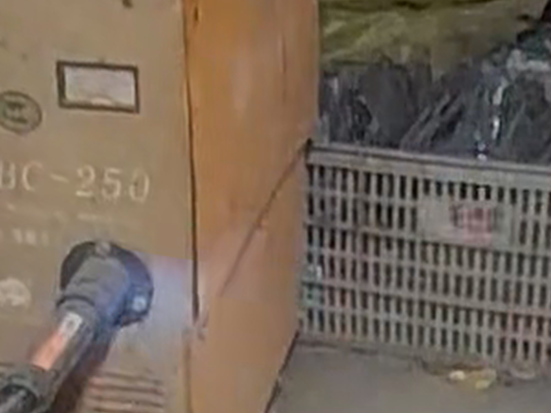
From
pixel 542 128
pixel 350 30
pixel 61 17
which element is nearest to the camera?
pixel 61 17

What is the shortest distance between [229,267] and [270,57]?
29.2 cm

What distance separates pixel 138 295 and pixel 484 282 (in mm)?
718

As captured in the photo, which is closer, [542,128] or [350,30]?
[542,128]

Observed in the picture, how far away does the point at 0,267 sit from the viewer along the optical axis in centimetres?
107.6

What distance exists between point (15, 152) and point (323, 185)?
0.68 meters

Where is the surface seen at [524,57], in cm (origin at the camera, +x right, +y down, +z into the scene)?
(44.6, -26.7, 220.1)

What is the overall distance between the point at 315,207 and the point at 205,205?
59.6 cm

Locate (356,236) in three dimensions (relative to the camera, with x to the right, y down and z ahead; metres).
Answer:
(0.110, 0.041, 1.678)

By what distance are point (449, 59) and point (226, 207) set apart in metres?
1.13

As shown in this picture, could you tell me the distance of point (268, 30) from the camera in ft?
4.16

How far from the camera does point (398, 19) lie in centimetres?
209.8

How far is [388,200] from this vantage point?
5.361 ft

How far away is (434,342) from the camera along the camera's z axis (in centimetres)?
171.1

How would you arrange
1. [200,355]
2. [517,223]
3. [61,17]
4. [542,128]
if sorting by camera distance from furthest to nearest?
[542,128] > [517,223] > [200,355] > [61,17]

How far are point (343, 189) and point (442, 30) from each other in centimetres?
55.5

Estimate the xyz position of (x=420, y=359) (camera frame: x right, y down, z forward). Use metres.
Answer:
(0.205, 0.217, 1.726)

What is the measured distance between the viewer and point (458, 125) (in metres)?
1.80

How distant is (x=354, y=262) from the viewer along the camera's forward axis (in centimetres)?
169.2

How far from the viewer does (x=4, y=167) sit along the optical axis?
1.04 m

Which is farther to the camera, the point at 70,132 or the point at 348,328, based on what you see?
the point at 348,328

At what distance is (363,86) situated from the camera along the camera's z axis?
5.970ft

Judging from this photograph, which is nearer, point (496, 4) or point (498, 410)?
point (498, 410)
